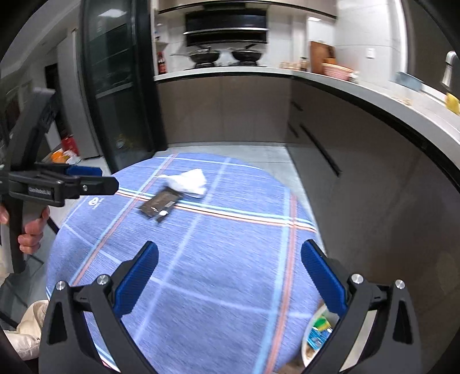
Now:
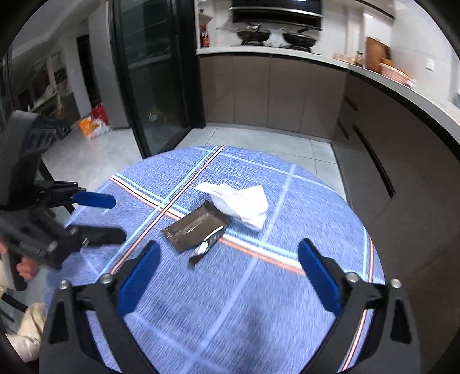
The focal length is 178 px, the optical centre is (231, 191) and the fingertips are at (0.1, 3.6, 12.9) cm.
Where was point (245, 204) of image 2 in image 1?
[188, 180]
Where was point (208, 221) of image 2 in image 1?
[167, 197]
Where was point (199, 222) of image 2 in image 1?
[161, 199]
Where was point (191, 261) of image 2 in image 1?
[157, 221]
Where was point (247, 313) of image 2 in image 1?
[196, 247]
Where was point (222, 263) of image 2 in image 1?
[177, 220]
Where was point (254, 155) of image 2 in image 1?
[199, 156]
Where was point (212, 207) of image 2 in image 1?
[170, 190]
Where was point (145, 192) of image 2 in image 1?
[123, 190]
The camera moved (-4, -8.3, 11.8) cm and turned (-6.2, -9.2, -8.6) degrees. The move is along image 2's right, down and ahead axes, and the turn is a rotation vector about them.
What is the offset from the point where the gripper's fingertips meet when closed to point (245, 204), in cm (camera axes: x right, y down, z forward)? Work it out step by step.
Match in image 1: (188, 180)
Lens distortion: small
With the camera's turn undone = (188, 180) rotated by (6.2, 9.2, 8.6) degrees = (220, 157)
Shift in y = 157 - 204 = -47 px
Pixels from centre = 157 - 191 = -34 px
Depth = (focal length · move down - pixels from centre · move ahead) / shift = (178 · (-8.3) - (-34) · 11.8) / (-47) = (-1477.4 - (-401.2)) / (-47) = -1076.2 / (-47) = 22.9 cm
Right of the camera = (x - centre x) · depth / focal length = (245 - 231) · 22.9 / 178 = 1.8 cm
Down from the camera = (y - centre y) · depth / focal length = (204 - 191) · 22.9 / 178 = 1.7 cm
Offset = (right, down, depth) - fingertips = (1.8, 1.7, 22.9) - (0.1, 3.6, 12.9) = (1.7, -1.9, 10.0) cm
Would closing now pinch that exact spot? no
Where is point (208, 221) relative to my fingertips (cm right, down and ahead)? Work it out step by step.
Match in image 1: (167, 197)
Lens distortion: small
With the camera's turn undone = (167, 197) rotated by (6.2, 9.2, 8.6) degrees = (199, 171)
Shift in y = 171 - 221 = -50 px
Pixels from centre = 171 - 191 = -20 px
Depth = (focal length · move down - pixels from centre · move ahead) / shift = (178 · (-8.3) - (-20) · 11.8) / (-50) = (-1477.4 - (-236)) / (-50) = -1241.4 / (-50) = 24.8 cm
Right of the camera = (x - centre x) · depth / focal length = (208 - 231) · 24.8 / 178 = -3.2 cm
Down from the camera = (y - centre y) · depth / focal length = (221 - 191) · 24.8 / 178 = 4.2 cm
Offset = (right, down, depth) - fingertips = (-3.2, 4.2, 24.8) - (0.1, 3.6, 12.9) = (-3.3, 0.6, 11.9) cm
Would closing now pinch that exact spot? no
